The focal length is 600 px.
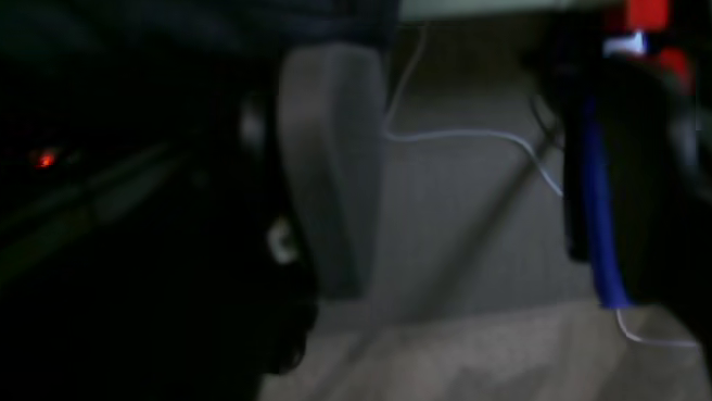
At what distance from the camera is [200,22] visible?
0.176 metres

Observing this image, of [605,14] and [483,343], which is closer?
[605,14]

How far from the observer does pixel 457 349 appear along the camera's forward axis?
3.295 feet

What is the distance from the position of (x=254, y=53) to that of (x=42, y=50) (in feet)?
0.188

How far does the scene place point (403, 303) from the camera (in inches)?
39.04

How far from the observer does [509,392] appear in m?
1.017

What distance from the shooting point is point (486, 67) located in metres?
0.894

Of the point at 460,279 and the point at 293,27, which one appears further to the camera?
the point at 460,279

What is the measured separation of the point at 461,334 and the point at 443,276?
10.5 centimetres

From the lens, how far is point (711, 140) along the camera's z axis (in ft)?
0.242

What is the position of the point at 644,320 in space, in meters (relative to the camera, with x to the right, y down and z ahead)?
(0.500, 0.213, 0.982)

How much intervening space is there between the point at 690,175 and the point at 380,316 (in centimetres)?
94.5

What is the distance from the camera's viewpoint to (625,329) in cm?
98.5

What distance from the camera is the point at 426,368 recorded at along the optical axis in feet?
3.327

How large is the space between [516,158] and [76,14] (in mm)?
822

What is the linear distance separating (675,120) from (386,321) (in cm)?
94.7

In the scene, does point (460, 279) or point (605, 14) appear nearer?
point (605, 14)

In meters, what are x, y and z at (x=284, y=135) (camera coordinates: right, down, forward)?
(-0.009, -0.009, 0.085)

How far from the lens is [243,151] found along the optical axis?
85 mm

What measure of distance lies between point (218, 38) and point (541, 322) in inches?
36.15

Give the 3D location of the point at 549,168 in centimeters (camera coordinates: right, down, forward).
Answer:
(31.5, -4.9, 93.2)
